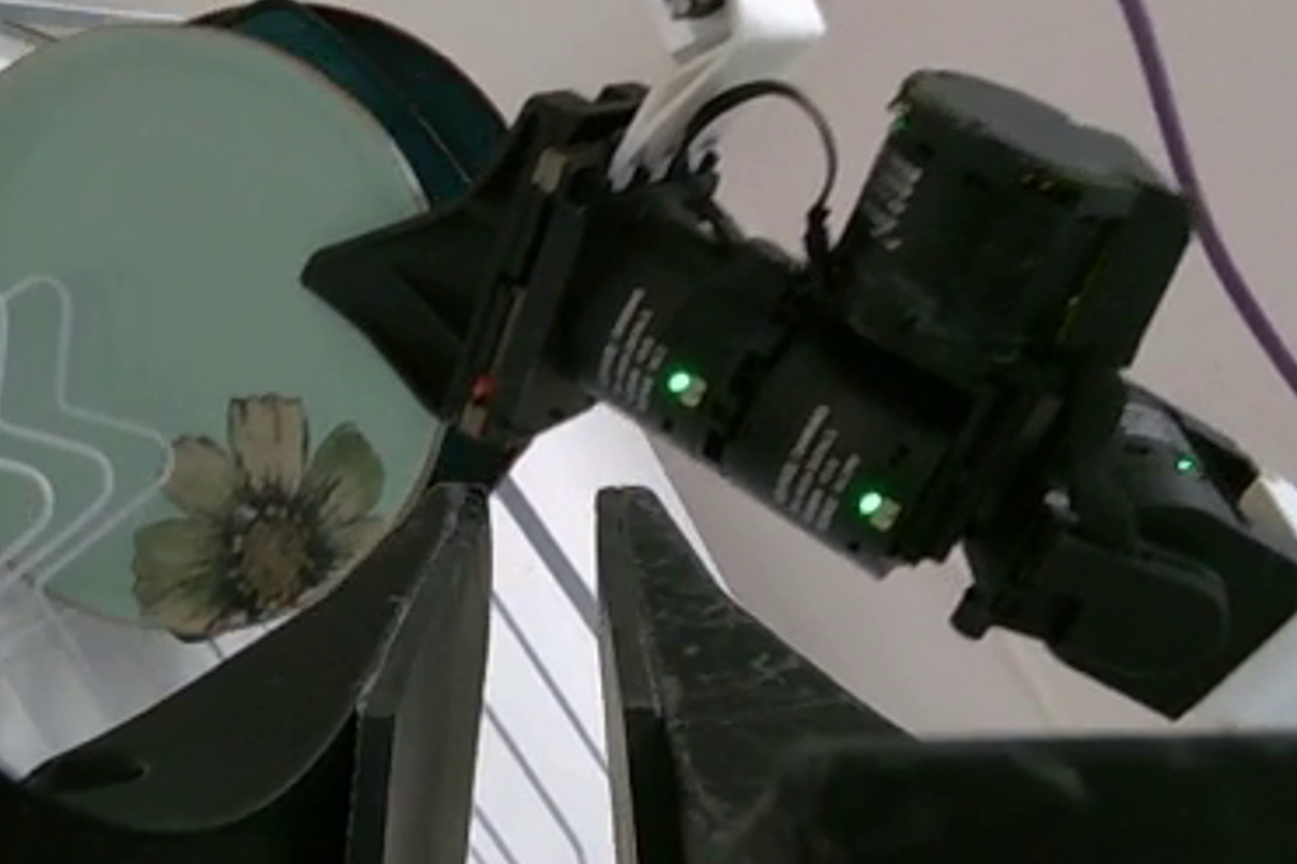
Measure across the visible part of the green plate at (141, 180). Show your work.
Actual span ≈ 20.7 cm
Edges: (144, 30), (182, 634)
Span in pixels = √((182 - 144)² + (634 - 30)²) = 605 px
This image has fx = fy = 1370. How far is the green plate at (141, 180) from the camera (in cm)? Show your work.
Depth = focal length · actual span / span in pixels = 1370 · 20.7 / 605 = 46.9 cm
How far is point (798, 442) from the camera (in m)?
0.330
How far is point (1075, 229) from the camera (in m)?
0.288
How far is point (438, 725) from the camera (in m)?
0.109
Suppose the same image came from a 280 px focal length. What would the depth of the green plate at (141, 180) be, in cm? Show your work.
Depth = focal length · actual span / span in pixels = 280 · 20.7 / 605 = 9.6 cm
